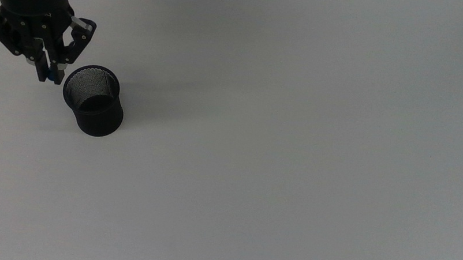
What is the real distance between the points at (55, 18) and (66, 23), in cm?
1.4
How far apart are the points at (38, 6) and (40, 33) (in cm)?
5.2
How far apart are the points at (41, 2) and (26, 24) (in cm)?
5.6
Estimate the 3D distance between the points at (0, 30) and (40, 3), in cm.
9.6
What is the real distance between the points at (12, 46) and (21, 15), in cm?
8.6
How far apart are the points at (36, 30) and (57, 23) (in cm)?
3.3
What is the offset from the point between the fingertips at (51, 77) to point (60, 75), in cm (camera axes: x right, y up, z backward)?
1.7, 0.2, 1.6
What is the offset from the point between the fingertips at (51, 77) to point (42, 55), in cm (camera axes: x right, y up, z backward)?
-0.5, 2.6, 2.5
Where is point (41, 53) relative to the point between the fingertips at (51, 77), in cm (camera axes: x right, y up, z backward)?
-0.6, 2.9, 2.4
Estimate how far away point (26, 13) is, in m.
0.561
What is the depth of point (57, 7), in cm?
57.5
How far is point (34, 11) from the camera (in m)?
0.560
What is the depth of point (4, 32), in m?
0.623
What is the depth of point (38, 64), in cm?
65.8
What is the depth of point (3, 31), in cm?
62.4
